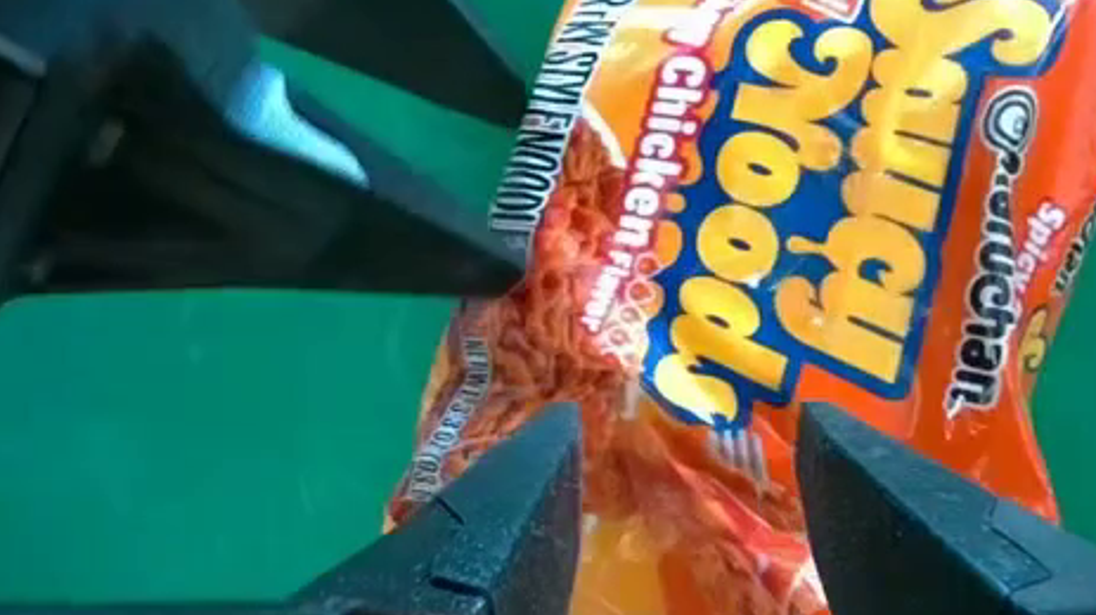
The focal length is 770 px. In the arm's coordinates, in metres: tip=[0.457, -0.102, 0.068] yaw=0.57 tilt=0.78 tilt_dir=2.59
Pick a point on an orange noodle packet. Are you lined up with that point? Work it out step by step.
Orange noodle packet: at (832, 296)
Where the gripper would land if it went straight down: (731, 458)
Offset right in the picture: about 0.017 m
Offset up in the picture: about 0.023 m
Picture right, in the arm's axes = (cos(yaw), sin(yaw)) = (cos(0.57), sin(0.57)) = (0.842, 0.540)
Picture up, in the arm's axes = (-sin(yaw), cos(yaw)) = (-0.540, 0.842)
Move = offset right * picture right + offset up * picture up = 0.017 * (0.842, 0.540) + 0.023 * (-0.540, 0.842) = (0.002, 0.029) m
Target = tip + move = (0.457, -0.102) + (0.002, 0.029) = (0.459, -0.073) m
Length of the move = sqrt(0.002^2 + 0.029^2) = 0.029 m
Lined up (within 0.02 m)? 0.029 >= 0.02, so no
